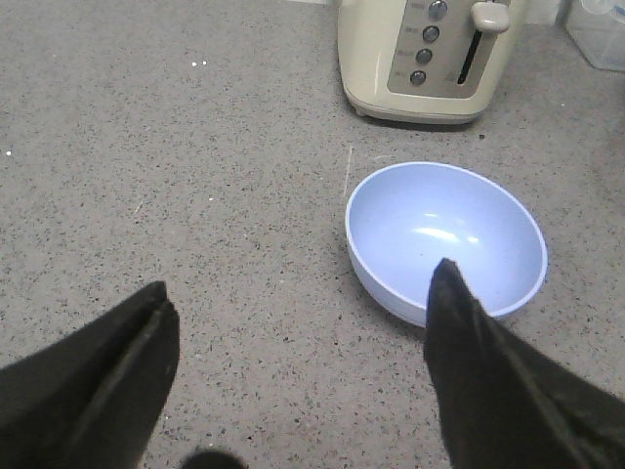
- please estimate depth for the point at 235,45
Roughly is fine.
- 57 centimeters.
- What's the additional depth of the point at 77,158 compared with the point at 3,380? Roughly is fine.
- 35 centimeters.
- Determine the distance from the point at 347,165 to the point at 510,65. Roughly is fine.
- 29 centimeters.
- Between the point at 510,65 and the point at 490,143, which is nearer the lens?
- The point at 490,143.
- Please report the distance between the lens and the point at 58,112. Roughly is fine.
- 46 centimeters.
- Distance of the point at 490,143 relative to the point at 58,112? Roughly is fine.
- 42 centimeters.
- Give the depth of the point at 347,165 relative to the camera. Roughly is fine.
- 44 centimeters.
